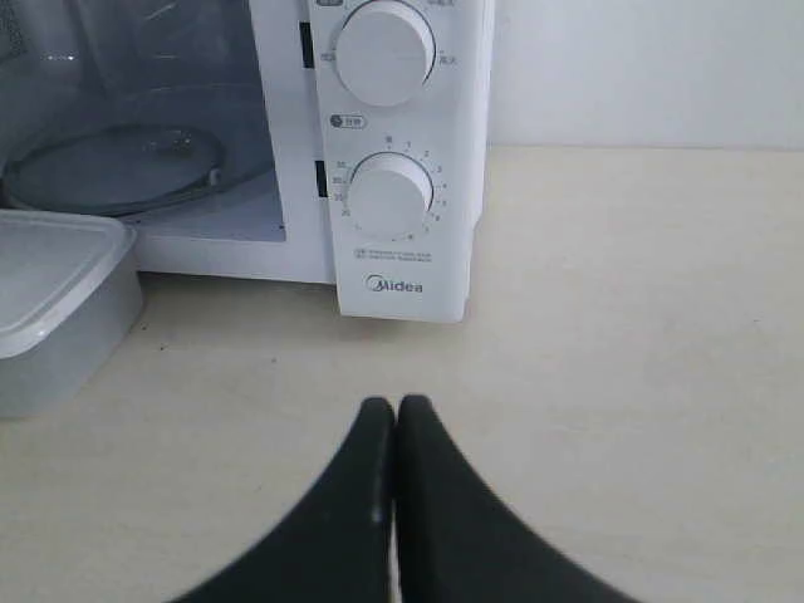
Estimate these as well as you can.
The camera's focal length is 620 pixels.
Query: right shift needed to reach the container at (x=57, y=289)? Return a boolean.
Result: False
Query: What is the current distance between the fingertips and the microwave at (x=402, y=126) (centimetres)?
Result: 22.0 centimetres away.
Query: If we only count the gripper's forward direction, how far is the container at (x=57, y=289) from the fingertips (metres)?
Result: Looks like 0.228 metres.
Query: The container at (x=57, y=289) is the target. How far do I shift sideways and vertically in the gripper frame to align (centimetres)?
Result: Move 19.0 centimetres to the left and 5.8 centimetres down.
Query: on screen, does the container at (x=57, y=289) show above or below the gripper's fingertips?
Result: The container at (x=57, y=289) appears above the gripper's fingertips in the picture.
